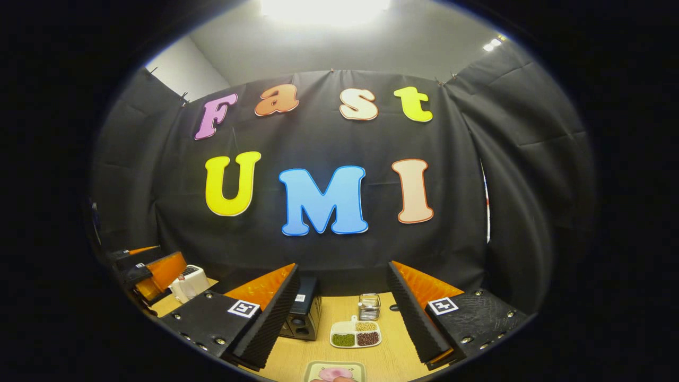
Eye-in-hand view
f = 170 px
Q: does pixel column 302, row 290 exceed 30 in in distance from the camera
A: No
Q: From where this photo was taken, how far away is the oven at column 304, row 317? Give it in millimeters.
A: ~311 mm
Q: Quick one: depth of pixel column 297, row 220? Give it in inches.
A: ~25.4 in
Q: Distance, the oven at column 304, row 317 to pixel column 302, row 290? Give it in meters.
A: ~0.122 m
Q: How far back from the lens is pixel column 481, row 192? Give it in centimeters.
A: ~62.5 cm
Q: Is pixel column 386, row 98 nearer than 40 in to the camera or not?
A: Yes
